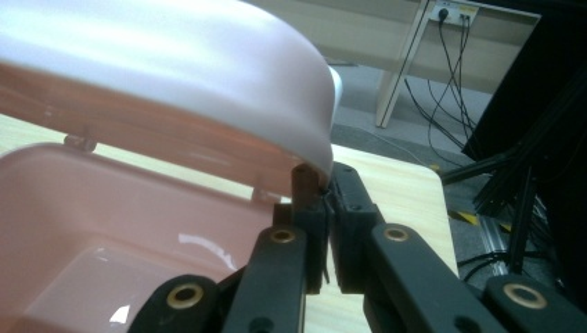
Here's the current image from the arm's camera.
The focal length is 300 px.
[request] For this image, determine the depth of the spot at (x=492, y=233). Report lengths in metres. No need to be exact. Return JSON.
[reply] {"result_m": 1.17}
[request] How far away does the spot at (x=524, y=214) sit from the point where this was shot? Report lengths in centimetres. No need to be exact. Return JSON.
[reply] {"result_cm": 105}
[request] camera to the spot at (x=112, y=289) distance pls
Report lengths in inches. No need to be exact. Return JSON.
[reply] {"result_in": 10}
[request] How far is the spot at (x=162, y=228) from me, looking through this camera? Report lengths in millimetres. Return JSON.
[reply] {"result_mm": 248}
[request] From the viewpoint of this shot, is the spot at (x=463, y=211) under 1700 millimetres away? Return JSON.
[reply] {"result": true}
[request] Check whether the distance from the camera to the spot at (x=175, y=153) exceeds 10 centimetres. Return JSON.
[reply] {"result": true}
